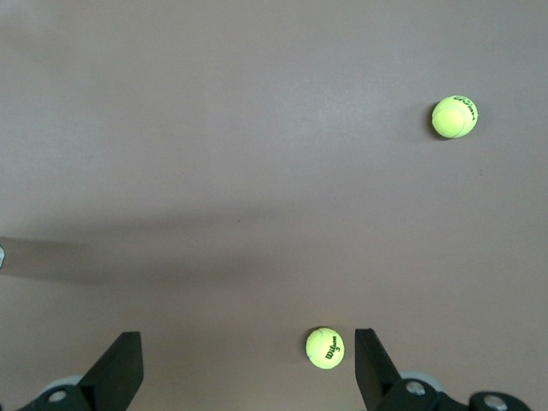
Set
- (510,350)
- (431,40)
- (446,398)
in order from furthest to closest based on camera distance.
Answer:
(510,350), (431,40), (446,398)

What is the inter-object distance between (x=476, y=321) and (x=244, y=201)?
48.4cm

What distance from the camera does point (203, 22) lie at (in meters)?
0.61

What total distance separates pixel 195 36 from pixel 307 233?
1.297 ft

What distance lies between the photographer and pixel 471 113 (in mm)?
560

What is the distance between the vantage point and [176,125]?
2.096ft

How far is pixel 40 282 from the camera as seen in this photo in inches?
27.21

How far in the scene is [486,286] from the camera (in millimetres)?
658

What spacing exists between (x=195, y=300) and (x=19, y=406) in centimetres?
43.6

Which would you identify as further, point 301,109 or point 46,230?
point 46,230

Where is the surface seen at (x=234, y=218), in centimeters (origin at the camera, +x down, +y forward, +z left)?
(2.4, 65.8, 7.1)

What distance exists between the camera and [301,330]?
0.69 meters

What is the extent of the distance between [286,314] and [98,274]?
363 mm

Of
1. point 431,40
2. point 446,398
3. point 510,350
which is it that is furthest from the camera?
point 510,350

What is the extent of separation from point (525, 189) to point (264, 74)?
49.7cm

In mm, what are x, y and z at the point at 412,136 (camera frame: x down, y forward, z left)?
(-120, 625, -240)

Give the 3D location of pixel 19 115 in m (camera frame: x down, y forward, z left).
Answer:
(-0.163, 0.647, 0.461)

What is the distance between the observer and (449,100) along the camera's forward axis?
57.3cm

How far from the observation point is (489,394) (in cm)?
11.1

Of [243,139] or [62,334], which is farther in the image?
[62,334]

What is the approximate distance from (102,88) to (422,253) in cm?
64.3

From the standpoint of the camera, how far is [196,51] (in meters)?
0.62

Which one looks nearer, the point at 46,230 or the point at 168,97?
the point at 168,97
